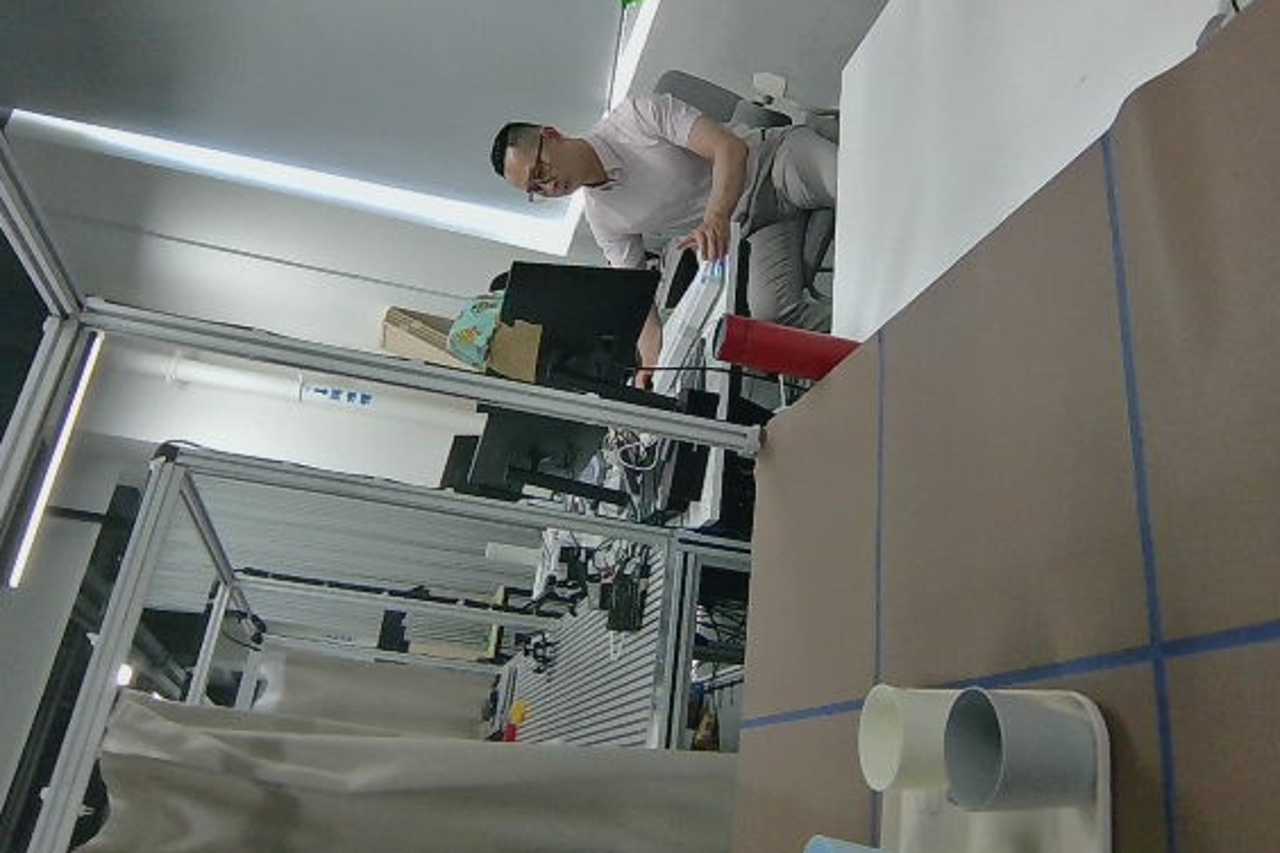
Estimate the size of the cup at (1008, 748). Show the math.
Physical span ≈ 9.7 cm
Opposite edges: (945, 748), (1095, 748)
Apparent span = 1095 − 945 = 150 px
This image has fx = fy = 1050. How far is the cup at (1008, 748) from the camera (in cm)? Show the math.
Distance = focal length × physical span / apparent span = 1050 × 9.7 / 150 = 67.9 cm
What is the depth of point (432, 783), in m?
1.65
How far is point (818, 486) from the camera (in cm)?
127.4
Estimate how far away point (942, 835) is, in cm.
85.0
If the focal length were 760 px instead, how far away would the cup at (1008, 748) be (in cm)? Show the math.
Distance = focal length × physical span / apparent span = 760 × 9.7 / 150 = 49.1 cm
